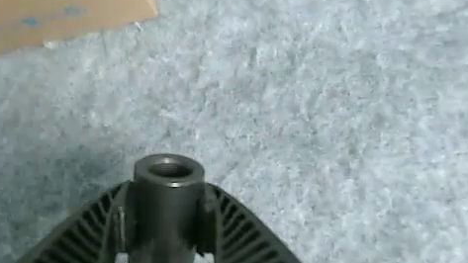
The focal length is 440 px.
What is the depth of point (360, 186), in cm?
19.6
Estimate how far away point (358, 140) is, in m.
0.201
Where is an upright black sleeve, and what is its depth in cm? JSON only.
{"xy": [164, 229], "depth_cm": 12.1}
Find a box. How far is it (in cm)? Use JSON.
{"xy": [9, 18], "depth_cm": 22.0}
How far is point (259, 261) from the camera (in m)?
0.095
